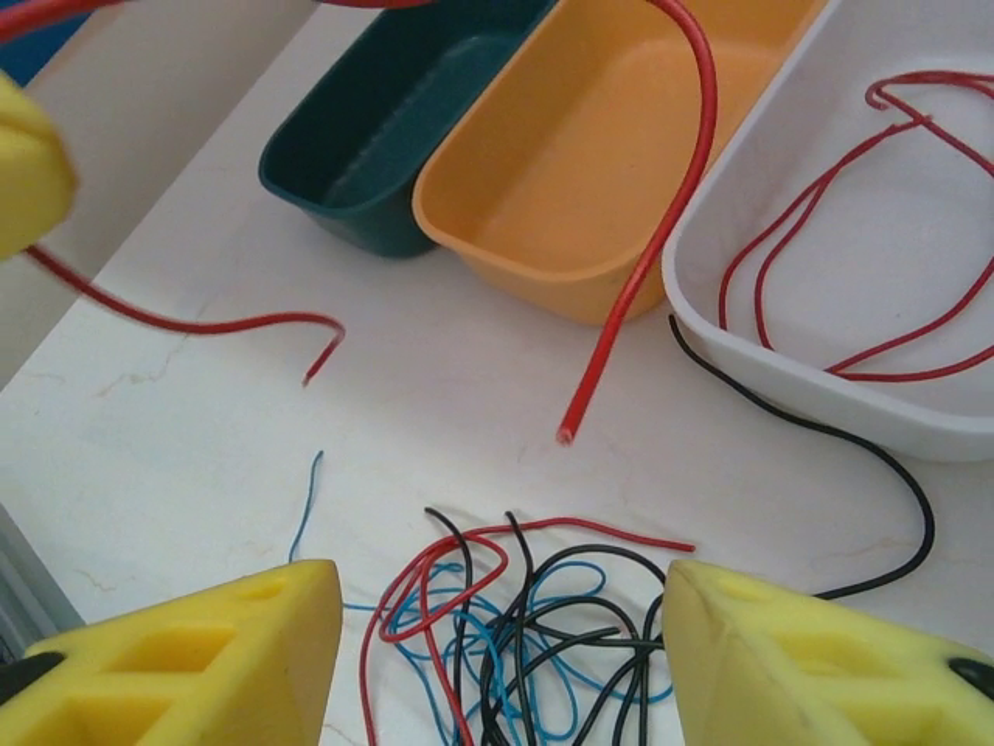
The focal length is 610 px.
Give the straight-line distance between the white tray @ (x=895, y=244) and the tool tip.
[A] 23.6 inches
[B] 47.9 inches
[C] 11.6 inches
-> [C]
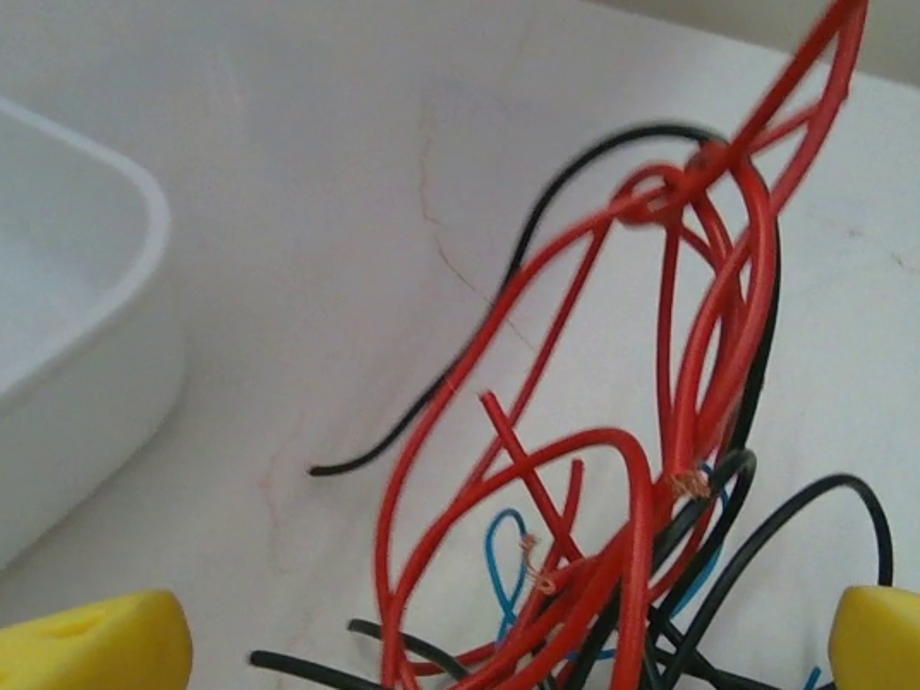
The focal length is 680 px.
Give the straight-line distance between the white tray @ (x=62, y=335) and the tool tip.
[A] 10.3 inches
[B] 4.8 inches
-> [B]
